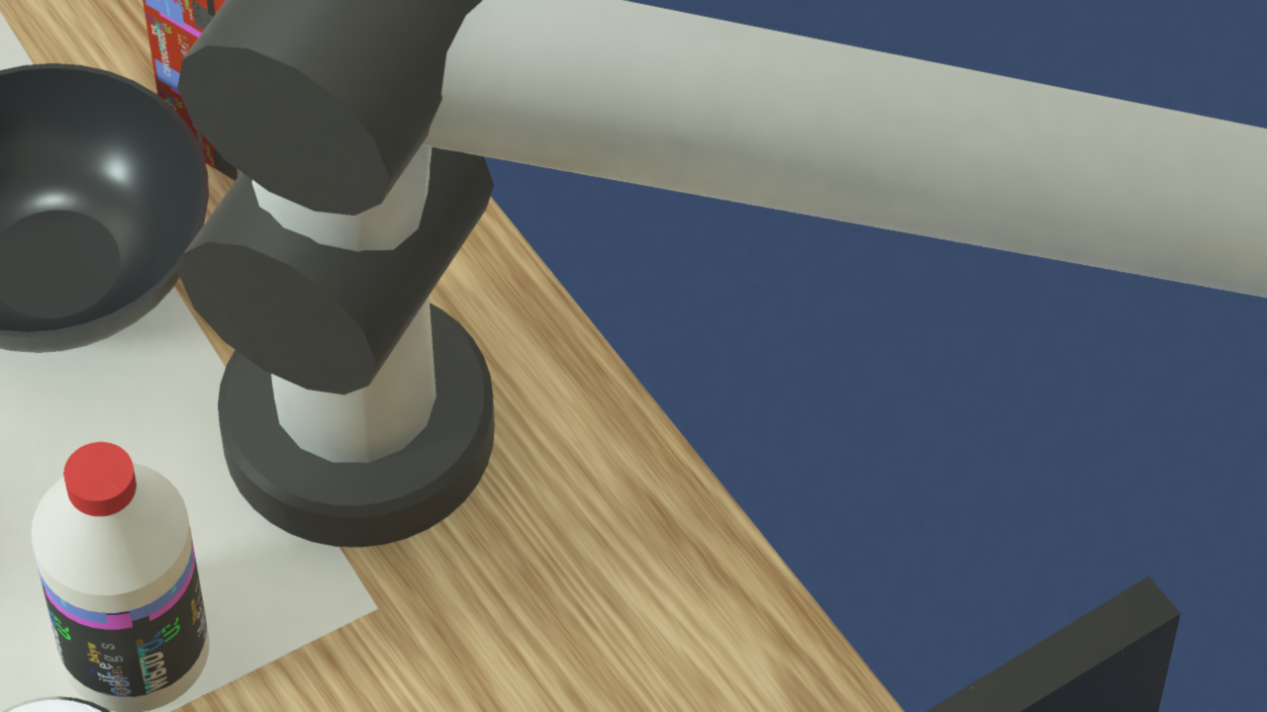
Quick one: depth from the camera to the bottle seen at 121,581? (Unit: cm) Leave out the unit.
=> 177
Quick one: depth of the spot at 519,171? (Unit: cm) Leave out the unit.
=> 314
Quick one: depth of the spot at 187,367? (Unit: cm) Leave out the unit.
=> 197
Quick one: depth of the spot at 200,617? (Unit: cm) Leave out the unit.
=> 185
